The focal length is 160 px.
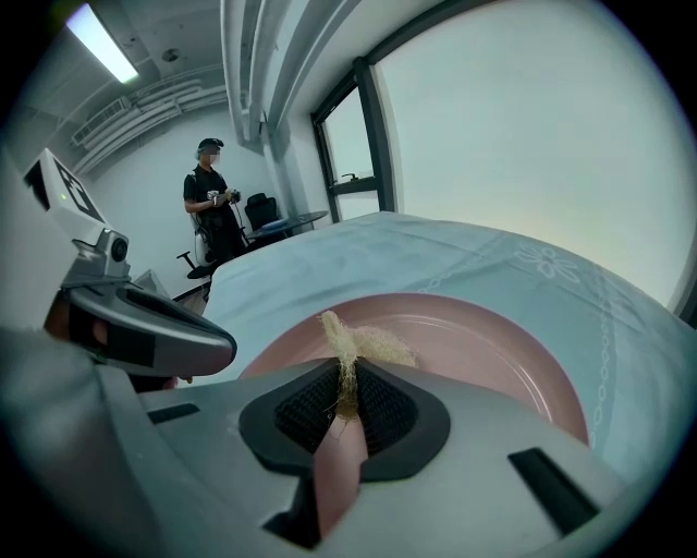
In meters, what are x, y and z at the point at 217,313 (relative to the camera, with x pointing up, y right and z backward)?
(-0.074, -0.252, -0.265)

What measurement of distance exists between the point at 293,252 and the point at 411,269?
345 mm

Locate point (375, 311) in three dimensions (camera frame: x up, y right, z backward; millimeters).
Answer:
(-40, 31, -177)

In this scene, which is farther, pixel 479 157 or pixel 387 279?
pixel 479 157

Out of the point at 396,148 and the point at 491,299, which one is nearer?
the point at 491,299

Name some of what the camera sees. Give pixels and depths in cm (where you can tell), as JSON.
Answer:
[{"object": "plate", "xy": [491, 350], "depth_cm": 11.1}, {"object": "person", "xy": [214, 214]}]

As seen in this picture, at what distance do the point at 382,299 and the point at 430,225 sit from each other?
42.7cm

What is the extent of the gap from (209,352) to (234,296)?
0.279 meters

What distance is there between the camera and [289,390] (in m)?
0.062

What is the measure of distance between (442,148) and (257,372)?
107.0cm

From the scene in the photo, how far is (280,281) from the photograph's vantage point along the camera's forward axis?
326 mm

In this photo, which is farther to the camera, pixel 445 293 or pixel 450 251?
pixel 450 251

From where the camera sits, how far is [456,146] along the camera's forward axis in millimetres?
578

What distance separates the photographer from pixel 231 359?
0.089 m

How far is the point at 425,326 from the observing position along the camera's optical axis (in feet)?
0.514

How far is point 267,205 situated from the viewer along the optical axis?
2.289m

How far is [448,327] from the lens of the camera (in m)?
0.146

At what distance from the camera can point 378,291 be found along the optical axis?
0.241 meters
